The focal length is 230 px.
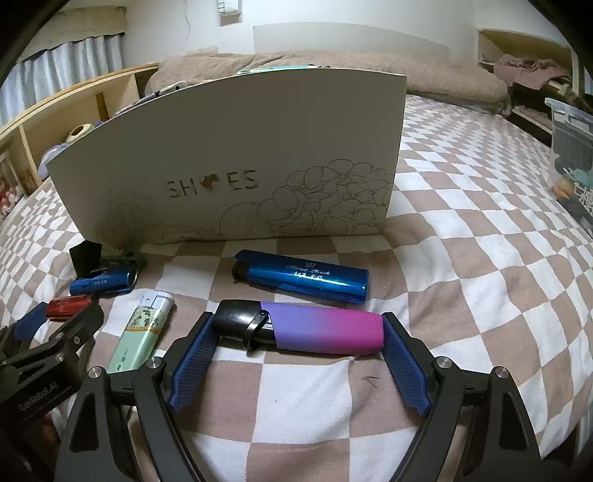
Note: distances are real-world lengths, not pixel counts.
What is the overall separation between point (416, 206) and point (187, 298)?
0.188 m

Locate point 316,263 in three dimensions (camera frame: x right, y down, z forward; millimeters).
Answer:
(10, 5, 129)

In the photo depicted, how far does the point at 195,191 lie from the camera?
136mm

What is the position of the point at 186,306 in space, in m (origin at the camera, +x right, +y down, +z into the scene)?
(-0.064, 0.030, 0.117)

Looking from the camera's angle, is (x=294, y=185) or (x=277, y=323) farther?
(x=294, y=185)

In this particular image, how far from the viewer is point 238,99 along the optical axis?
96 millimetres

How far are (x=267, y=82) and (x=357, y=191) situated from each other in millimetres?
86

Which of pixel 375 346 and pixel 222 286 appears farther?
pixel 222 286

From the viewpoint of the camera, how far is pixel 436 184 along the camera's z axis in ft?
0.665

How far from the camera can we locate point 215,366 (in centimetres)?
9.1

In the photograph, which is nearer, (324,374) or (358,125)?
(324,374)

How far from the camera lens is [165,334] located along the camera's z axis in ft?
0.338

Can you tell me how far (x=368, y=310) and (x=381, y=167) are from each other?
0.085m

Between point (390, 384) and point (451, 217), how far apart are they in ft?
0.488

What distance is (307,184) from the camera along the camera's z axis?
136 mm

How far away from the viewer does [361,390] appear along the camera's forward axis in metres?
0.081

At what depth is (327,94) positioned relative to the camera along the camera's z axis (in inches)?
3.77

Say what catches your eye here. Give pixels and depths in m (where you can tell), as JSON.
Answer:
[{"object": "pale green lighter", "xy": [142, 329], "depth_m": 0.095}, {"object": "clear plastic bin", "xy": [571, 148]}]
